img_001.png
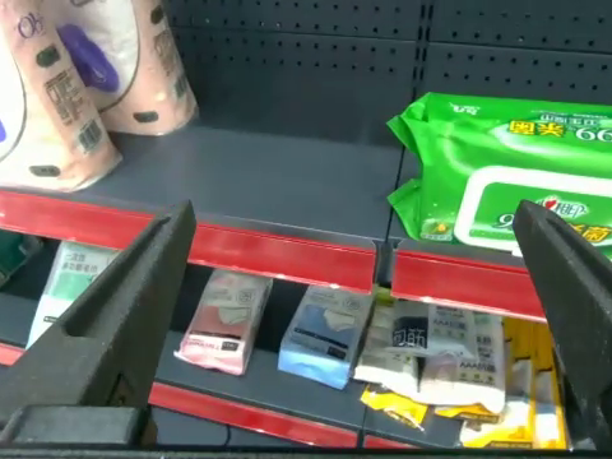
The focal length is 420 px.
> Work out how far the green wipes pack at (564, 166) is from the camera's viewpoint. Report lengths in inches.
I'd say 9.8 inches.
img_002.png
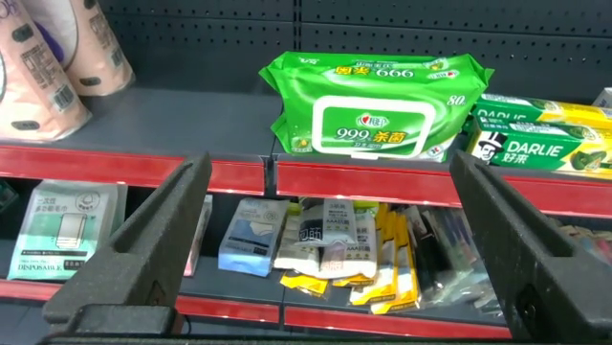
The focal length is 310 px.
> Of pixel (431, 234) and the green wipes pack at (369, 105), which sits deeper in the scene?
Pixel (431, 234) sits farther back.
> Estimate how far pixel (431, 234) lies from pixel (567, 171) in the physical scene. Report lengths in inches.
Somewhere around 16.5 inches.
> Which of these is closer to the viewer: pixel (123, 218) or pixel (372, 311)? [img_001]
The closer one is pixel (123, 218).
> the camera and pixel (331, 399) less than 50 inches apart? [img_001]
yep
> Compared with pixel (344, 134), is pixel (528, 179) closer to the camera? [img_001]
yep
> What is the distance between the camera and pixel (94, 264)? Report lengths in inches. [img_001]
About 30.5 inches.
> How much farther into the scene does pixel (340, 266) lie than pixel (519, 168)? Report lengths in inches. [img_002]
12.3 inches more distance.
